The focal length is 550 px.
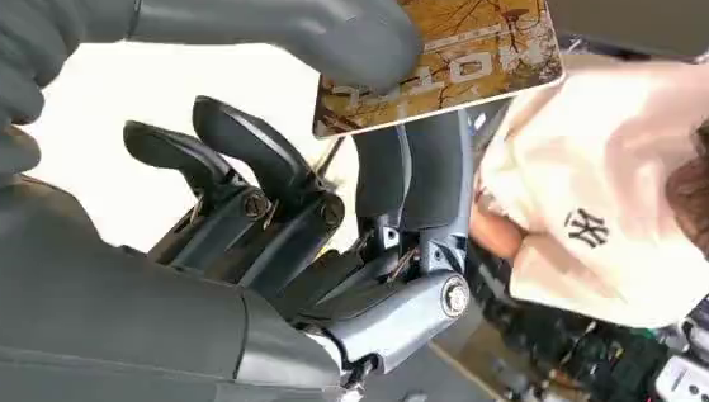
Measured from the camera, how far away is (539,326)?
2.03 m

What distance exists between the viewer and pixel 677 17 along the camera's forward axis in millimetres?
275

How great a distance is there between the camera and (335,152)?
0.49m

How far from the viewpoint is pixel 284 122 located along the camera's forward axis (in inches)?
17.19

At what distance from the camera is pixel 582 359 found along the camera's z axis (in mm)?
1909

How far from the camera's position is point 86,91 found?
324 mm

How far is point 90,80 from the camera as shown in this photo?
1.057ft

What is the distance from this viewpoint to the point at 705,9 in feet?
0.88
